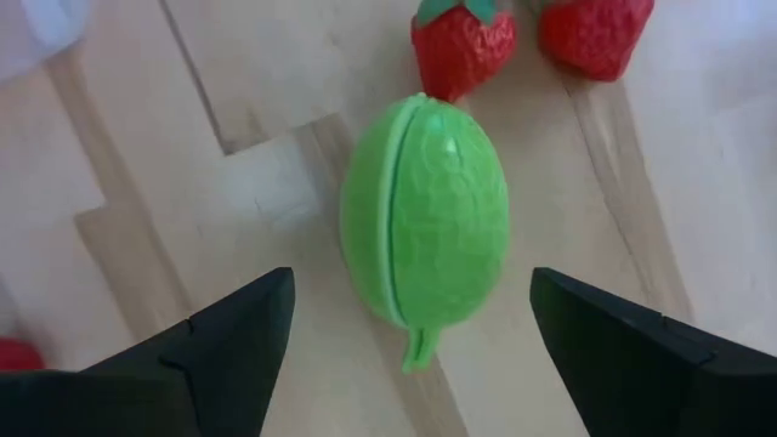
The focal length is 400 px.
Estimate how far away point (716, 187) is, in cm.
15.2
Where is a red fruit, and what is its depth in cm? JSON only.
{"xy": [591, 29], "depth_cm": 12.0}
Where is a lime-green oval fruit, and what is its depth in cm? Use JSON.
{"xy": [425, 206], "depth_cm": 10.2}
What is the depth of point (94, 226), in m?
0.137
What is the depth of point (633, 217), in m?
0.150
